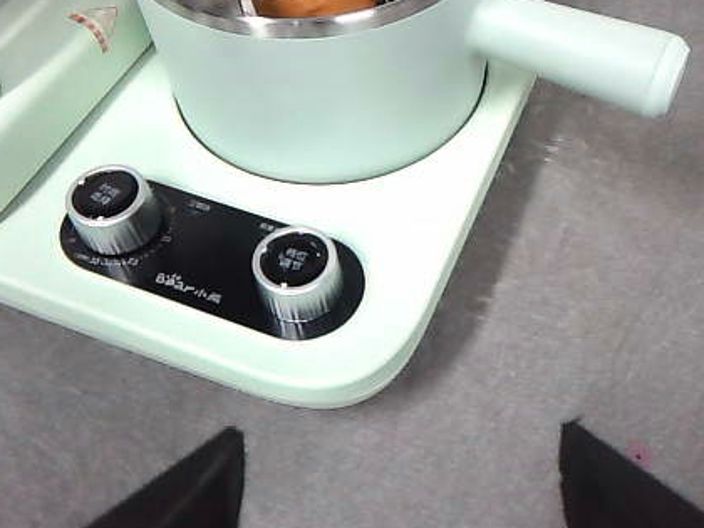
Measure point 77,146 to point 629,252, straight line. (in cm) Round it. Reply in plain English. -> Around 27 cm.
Measure point 480,404 to point 351,213, straight line. (in cm) Round it. Reply in plain English. -> Around 10 cm.
Measure point 451,27 to point 237,104, straight line. (in cm) Round it. Reply in plain English. -> Around 9 cm.
Need the closer of point 237,104 and point 629,252 to the camera. Reply in plain English. -> It's point 237,104.
Which is more close to camera, point 451,27 or point 111,396? Reply in plain English. -> Closer: point 451,27
Depth of point 77,146 from the viewer in cm? Round it. Reply in plain English. -> 36 cm or so.
Camera distance of point 351,213 in cm? Round it. Reply in plain English. -> Approximately 33 cm.
